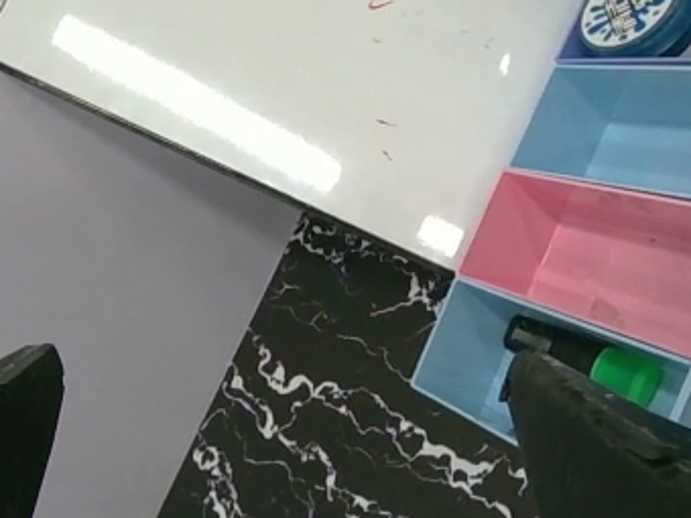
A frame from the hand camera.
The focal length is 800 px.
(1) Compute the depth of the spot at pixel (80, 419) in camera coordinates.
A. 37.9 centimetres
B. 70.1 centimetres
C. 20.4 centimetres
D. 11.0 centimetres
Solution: B. 70.1 centimetres
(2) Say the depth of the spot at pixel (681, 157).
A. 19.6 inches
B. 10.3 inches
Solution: A. 19.6 inches
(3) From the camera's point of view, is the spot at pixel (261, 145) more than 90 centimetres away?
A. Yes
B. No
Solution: B. No
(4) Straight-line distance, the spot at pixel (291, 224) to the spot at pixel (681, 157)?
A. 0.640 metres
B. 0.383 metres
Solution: B. 0.383 metres
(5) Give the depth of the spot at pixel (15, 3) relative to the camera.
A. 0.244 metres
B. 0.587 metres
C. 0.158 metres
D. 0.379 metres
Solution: B. 0.587 metres
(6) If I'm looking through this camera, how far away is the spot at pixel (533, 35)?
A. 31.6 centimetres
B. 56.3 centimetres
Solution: B. 56.3 centimetres
